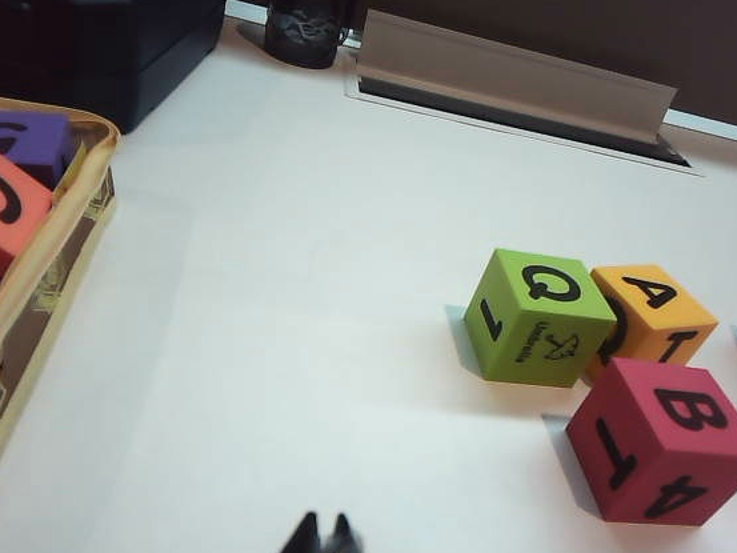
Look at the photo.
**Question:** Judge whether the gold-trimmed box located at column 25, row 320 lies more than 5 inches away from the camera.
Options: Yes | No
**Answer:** Yes

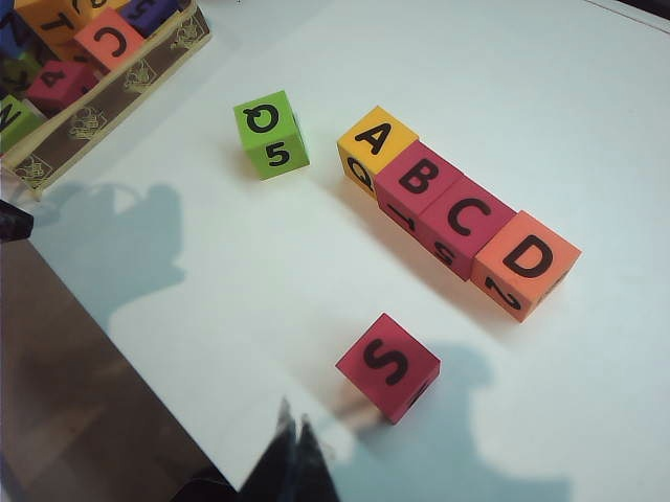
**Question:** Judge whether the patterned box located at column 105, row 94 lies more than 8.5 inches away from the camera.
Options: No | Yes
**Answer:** Yes

